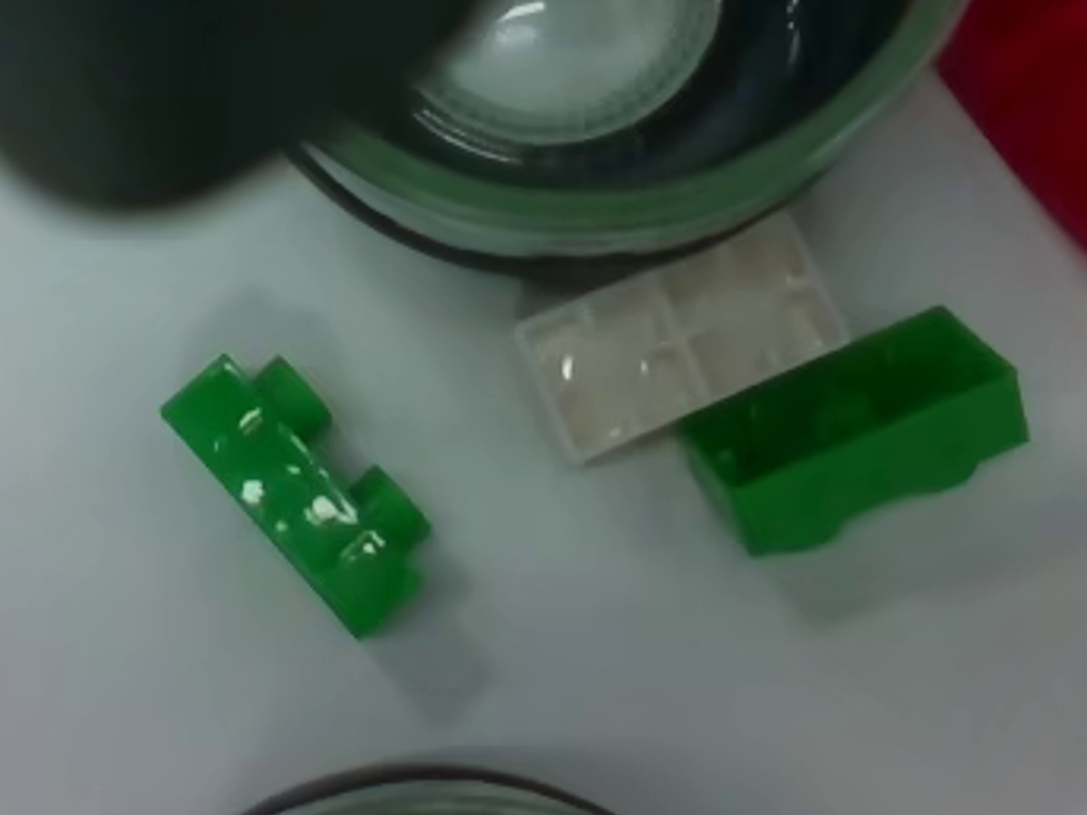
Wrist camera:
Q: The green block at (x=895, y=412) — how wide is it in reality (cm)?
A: 1.7 cm
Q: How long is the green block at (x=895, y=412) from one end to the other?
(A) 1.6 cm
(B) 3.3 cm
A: B
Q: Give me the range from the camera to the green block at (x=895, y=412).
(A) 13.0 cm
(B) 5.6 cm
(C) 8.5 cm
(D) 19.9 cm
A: D
